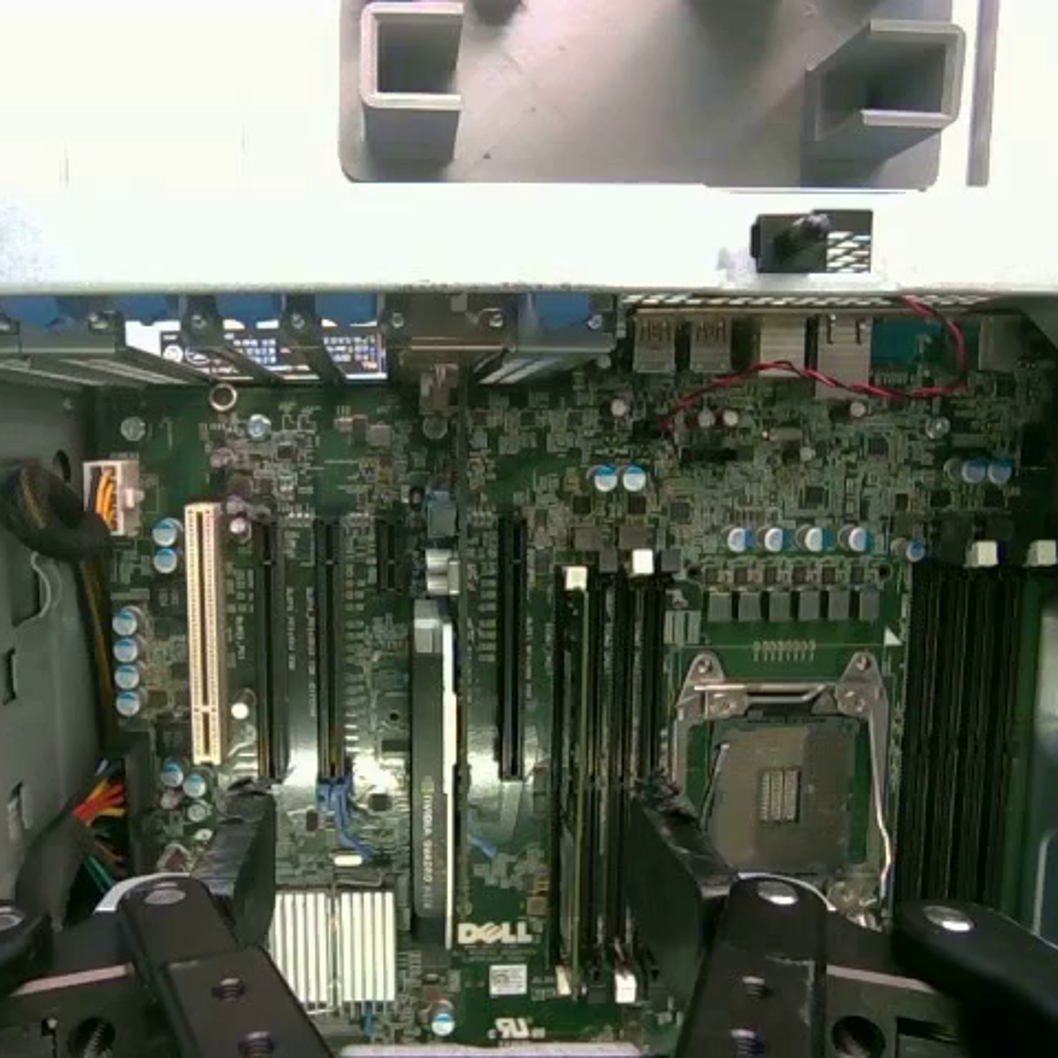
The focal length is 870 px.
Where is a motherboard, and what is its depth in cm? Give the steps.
Position in the image: (724, 638)
Edge pixels: (120, 689), (1024, 679)
Apparent span = √((1024 - 120)² + (689 - 679)²) = 904 px
Actual span ≈ 31.1 cm
Distance = focal length · actual span / apparent span = 870 · 31.1 / 904 = 29.9 cm
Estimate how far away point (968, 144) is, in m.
0.302
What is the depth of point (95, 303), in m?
0.175
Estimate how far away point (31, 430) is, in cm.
25.0
